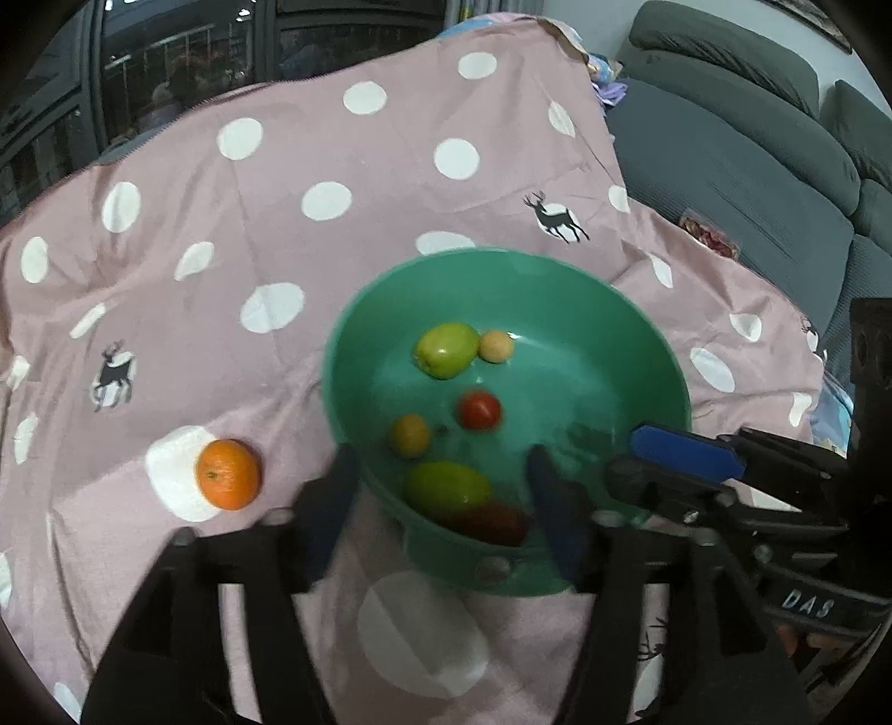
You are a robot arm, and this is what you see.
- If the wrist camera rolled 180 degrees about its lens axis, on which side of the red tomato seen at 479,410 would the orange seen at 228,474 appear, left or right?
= right
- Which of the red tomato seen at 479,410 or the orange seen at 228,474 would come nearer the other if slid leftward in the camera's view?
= the red tomato
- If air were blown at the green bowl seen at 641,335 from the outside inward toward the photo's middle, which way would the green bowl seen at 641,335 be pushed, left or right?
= left
